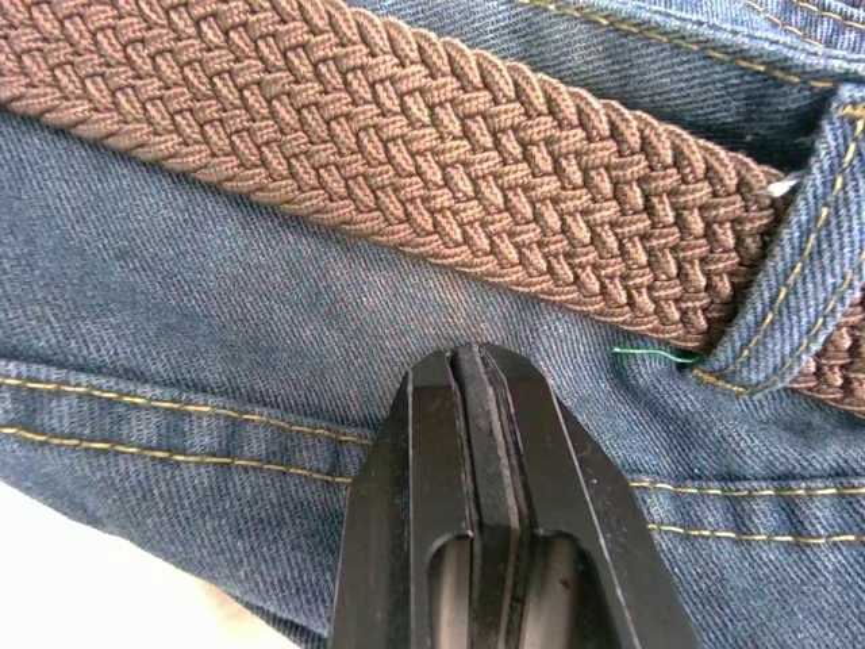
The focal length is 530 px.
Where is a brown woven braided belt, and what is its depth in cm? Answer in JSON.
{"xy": [395, 135], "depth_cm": 8.5}
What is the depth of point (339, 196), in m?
0.09
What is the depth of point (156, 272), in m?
0.09
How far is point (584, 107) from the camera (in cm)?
8.2
